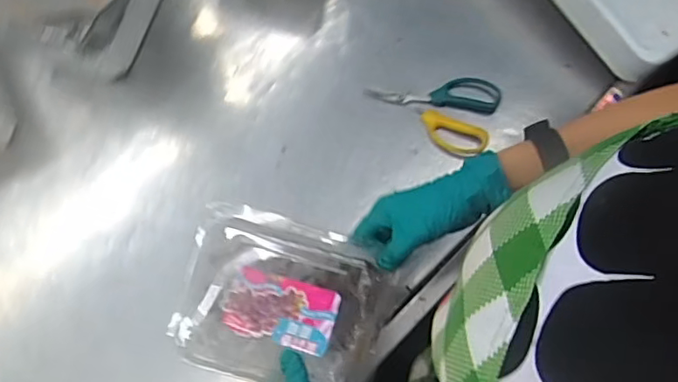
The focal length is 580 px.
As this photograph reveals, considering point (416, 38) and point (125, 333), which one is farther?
point (416, 38)

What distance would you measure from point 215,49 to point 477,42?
0.340 m

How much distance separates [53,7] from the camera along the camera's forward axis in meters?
0.621

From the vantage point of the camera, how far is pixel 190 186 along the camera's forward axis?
2.213 feet

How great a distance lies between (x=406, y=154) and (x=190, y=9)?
1.126 ft

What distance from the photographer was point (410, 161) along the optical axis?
66.6 cm

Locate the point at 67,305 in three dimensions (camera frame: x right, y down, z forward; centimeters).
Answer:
(-29.8, 12.6, 63.8)

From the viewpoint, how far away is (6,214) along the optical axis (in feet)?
2.291

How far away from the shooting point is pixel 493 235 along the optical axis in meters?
0.334

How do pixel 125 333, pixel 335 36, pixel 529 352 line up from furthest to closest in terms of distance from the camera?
pixel 335 36 > pixel 125 333 > pixel 529 352

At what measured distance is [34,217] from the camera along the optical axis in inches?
27.12

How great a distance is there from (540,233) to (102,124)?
0.600 meters

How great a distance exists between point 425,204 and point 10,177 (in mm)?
540

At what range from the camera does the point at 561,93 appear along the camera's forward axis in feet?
2.193

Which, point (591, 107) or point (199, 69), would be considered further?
point (199, 69)

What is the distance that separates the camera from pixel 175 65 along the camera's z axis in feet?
2.528

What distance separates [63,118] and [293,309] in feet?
1.452

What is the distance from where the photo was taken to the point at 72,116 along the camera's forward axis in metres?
0.737

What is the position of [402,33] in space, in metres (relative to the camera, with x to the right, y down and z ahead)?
(0.080, -0.197, 0.729)

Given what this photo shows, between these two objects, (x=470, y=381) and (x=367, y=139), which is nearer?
(x=470, y=381)

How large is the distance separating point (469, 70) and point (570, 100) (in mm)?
121

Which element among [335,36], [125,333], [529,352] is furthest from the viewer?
[335,36]

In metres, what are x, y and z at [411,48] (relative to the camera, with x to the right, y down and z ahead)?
(0.091, -0.176, 0.720)
